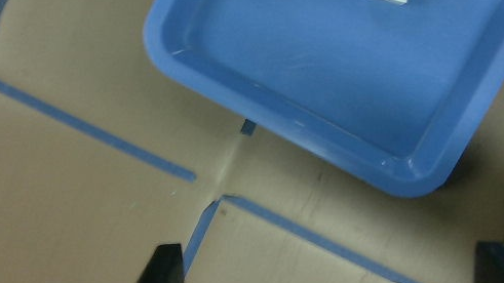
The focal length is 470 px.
Q1. How far is the blue tray seen at (263,24) beyond where the jaws currently end, along the gripper axis in centimeters? A rough figure will do.
A1. 26 cm

Q2. Is the gripper more to the left than the blue tray seen at (263,24) is? Yes or no?
A2. no

Q3. In the wrist camera's image, what's the vertical gap between the blue tray seen at (263,24) and the gripper's pointing direction in centimeters? A rough figure will do.
A3. 8 cm up

